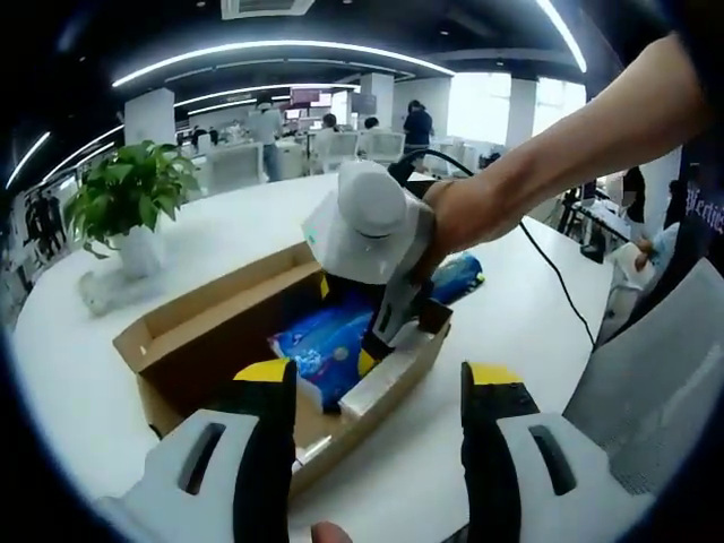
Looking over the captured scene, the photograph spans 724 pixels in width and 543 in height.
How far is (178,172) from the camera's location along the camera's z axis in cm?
38.9

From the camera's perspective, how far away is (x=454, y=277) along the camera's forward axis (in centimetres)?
35.7

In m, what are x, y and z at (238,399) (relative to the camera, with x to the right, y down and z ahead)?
(-0.048, 0.049, 0.066)

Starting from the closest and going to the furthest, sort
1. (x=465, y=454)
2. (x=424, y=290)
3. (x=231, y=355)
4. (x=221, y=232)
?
1. (x=465, y=454)
2. (x=424, y=290)
3. (x=231, y=355)
4. (x=221, y=232)

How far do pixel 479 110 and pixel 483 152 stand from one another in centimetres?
126.0

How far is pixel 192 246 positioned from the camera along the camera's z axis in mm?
490

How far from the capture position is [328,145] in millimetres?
2489

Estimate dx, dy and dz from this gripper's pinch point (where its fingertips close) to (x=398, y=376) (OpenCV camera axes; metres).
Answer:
(0.025, 0.047, 0.066)

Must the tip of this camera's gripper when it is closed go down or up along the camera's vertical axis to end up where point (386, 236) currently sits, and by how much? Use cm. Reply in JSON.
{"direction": "up", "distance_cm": 6.6}

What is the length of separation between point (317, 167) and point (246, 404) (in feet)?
9.96

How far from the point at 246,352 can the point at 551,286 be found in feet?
1.78

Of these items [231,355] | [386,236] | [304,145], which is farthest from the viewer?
[304,145]

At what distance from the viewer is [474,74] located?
4.10 m

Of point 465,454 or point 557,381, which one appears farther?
point 557,381

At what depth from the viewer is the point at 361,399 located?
170mm

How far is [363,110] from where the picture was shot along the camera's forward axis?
337.6 centimetres

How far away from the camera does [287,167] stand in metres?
2.85

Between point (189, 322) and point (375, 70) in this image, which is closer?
point (189, 322)

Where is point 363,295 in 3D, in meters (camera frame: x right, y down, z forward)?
(-0.010, 0.037, 0.273)

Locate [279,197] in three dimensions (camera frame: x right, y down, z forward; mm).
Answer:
(-329, -234, 791)

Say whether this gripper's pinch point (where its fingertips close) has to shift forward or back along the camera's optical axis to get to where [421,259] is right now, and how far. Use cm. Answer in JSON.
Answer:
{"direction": "forward", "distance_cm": 4.8}

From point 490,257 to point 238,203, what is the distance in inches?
32.26

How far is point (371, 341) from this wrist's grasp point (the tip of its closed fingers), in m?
0.09

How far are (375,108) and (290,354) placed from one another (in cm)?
423.5

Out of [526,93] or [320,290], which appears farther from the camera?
[526,93]

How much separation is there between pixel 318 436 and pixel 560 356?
0.34 metres

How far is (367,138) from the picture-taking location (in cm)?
282.5
